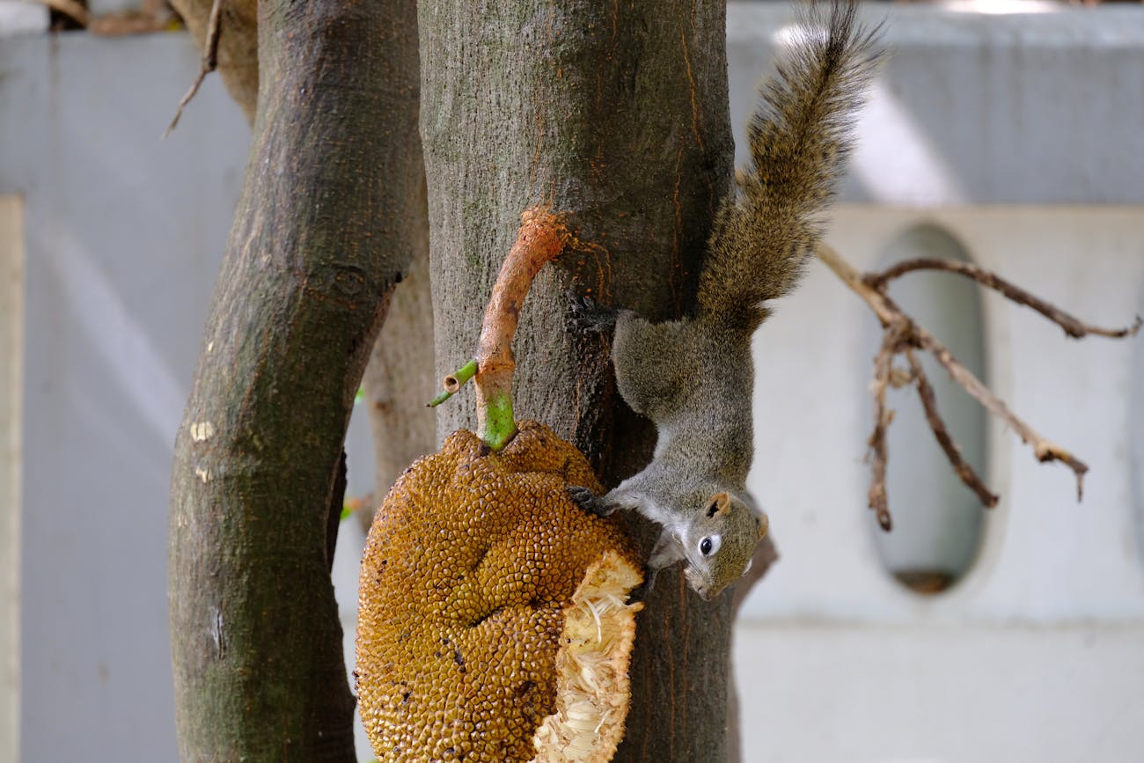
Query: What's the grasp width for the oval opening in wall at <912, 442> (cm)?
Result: 10 cm
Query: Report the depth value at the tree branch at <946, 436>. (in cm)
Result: 88 cm
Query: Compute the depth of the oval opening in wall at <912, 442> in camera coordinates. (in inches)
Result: 62 in
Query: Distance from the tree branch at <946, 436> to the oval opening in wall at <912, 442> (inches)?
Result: 28 in
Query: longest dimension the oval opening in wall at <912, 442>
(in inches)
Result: 13 in
